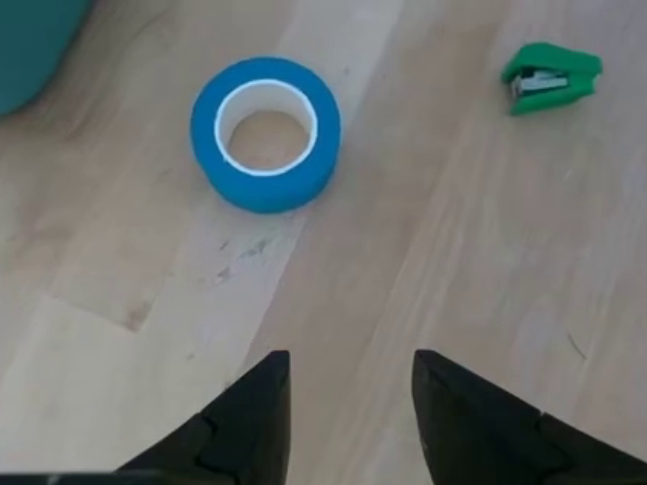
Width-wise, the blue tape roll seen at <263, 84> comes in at 6.1 cm.
